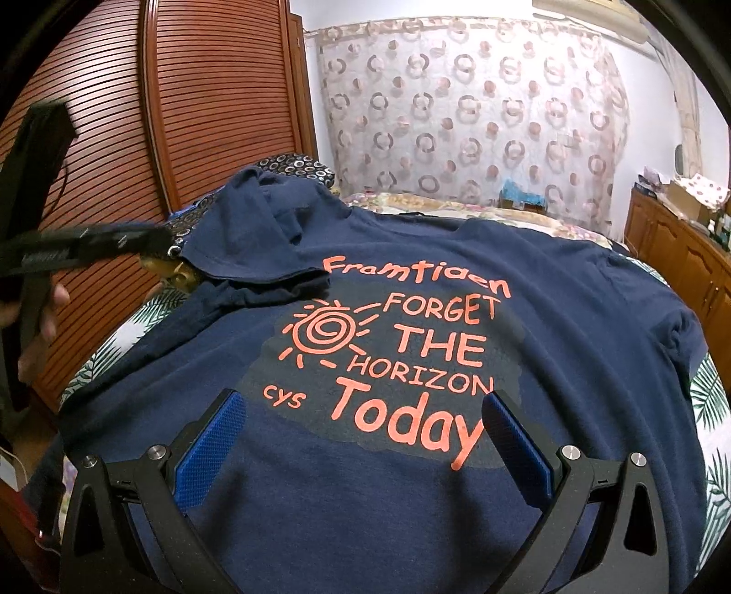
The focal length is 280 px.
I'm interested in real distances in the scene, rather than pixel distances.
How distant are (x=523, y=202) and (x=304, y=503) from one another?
1923 mm

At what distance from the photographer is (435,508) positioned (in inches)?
4.62

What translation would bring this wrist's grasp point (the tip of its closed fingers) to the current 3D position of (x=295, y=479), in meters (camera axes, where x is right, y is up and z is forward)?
(-0.037, -0.053, 0.006)

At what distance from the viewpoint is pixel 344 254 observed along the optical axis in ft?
1.10

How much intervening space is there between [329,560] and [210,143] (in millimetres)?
1094

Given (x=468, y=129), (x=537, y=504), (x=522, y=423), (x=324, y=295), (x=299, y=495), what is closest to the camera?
(x=537, y=504)

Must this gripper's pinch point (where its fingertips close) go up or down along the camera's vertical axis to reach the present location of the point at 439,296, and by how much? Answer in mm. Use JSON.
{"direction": "up", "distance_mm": 54}

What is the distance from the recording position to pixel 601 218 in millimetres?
1374

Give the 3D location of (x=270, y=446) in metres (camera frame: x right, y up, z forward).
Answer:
(-0.054, -0.078, 0.152)

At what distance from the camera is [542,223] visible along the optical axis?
109.0 centimetres

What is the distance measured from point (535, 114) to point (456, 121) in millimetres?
561

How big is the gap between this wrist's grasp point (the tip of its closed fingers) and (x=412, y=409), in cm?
5.2

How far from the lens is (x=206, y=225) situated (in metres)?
0.31

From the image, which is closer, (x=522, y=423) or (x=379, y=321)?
(x=522, y=423)

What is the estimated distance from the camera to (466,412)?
160 mm

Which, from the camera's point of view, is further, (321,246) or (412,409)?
(321,246)

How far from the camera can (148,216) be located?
2.097ft

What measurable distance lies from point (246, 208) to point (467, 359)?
0.32 m

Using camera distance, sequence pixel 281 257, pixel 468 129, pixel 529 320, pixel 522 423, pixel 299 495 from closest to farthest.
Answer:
pixel 522 423 → pixel 299 495 → pixel 529 320 → pixel 281 257 → pixel 468 129

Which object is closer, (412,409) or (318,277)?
(412,409)

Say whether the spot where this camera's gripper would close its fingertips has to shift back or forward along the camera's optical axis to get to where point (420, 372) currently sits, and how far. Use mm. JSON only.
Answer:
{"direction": "forward", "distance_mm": 61}

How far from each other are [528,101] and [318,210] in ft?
6.09

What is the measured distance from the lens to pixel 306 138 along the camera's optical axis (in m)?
1.21

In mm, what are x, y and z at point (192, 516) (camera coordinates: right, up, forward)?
(-96, -113, 111)

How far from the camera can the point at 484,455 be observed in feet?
0.45

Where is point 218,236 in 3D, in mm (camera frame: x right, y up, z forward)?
(-178, 98, 315)

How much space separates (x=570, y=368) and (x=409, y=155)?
80.89 inches
